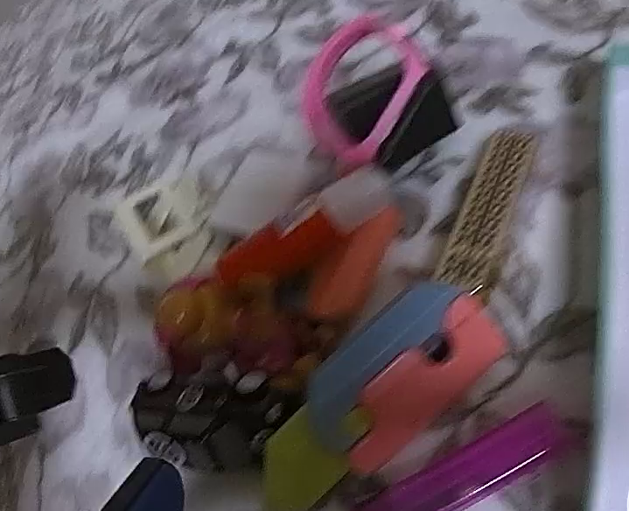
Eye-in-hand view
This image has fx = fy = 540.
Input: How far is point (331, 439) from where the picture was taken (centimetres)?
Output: 17.5 centimetres
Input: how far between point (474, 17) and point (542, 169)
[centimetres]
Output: 12.7 centimetres
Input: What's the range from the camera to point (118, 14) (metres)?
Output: 0.509 metres
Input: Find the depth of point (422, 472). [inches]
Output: 6.8 inches
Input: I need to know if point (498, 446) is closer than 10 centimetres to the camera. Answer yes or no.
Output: No
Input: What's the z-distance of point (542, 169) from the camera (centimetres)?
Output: 22.5 centimetres
